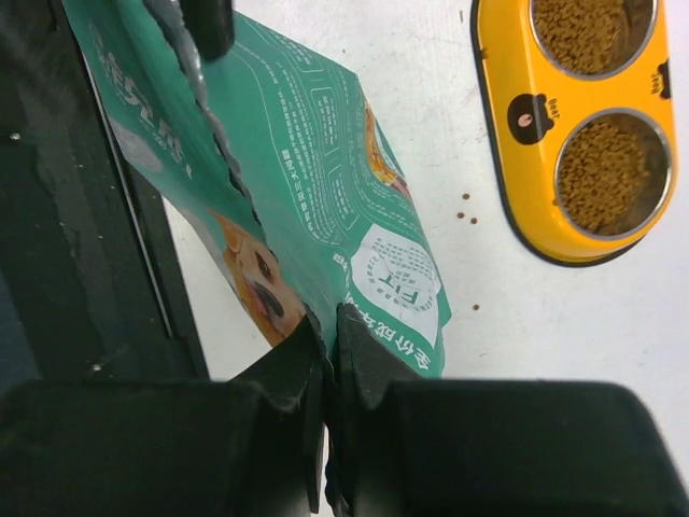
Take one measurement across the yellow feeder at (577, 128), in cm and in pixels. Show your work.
Physical size ≈ 19.2 cm
Edge pixels: (490, 137), (674, 119)
Apparent size = sqrt((674 - 490)^2 + (137 - 119)^2) = 185 px
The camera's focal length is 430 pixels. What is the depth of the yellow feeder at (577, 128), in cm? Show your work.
Depth = focal length * physical size / apparent size = 430 * 19.2 / 185 = 44.6 cm
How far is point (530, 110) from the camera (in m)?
0.430
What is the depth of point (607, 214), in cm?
47.4
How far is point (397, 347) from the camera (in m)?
0.165
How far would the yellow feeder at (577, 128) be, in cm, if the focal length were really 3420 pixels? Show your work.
Depth = focal length * physical size / apparent size = 3420 * 19.2 / 185 = 354.9 cm
